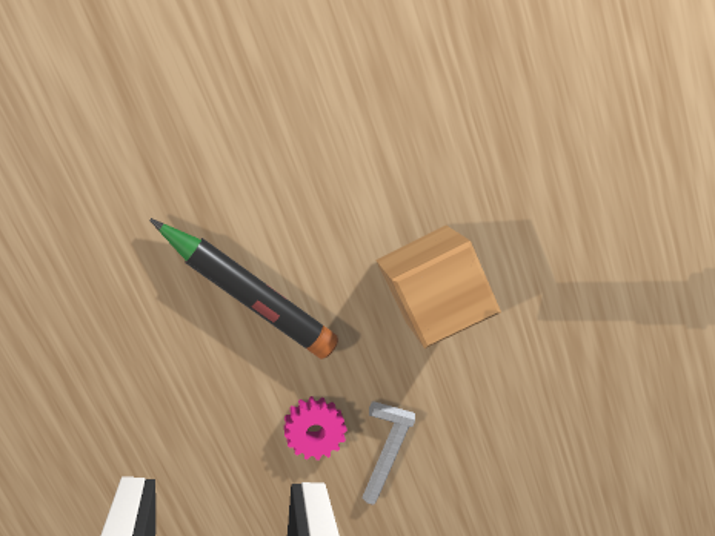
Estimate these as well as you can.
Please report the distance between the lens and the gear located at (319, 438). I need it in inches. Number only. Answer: 10.2
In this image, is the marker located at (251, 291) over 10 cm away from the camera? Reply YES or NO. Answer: YES
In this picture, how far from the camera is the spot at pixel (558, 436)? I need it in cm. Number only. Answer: 28.5
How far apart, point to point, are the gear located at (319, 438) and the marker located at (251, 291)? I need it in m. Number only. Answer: 0.071
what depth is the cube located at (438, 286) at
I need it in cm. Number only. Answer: 22.5
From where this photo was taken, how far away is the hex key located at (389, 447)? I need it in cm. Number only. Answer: 26.7
